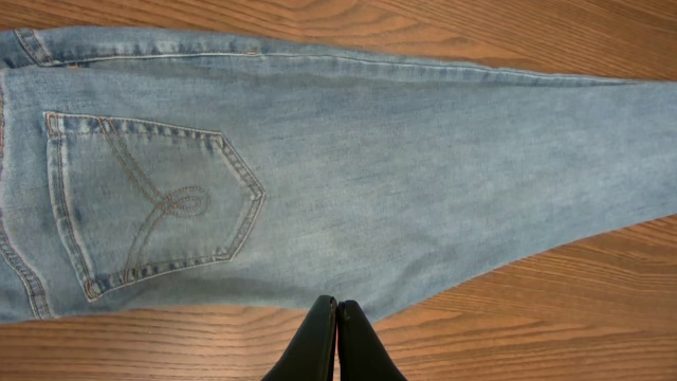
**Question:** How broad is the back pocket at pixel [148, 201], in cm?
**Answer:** Roughly 15.2 cm

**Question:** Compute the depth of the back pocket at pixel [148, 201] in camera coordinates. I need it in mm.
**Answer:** Roughly 288 mm

